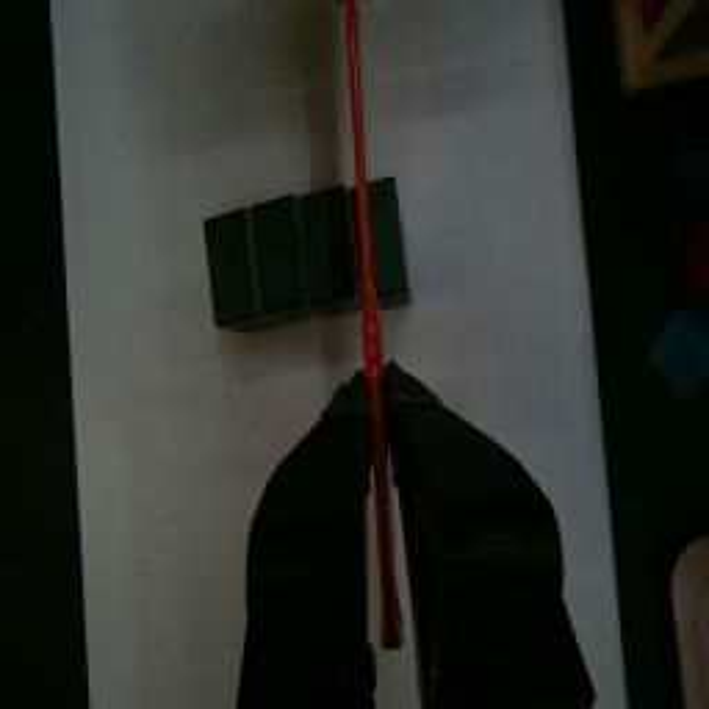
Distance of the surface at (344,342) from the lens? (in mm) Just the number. 211
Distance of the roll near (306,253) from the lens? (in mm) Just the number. 178
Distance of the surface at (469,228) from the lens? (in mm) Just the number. 203
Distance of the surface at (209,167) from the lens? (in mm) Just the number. 221
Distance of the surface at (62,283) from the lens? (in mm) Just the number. 232
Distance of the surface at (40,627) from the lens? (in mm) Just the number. 234
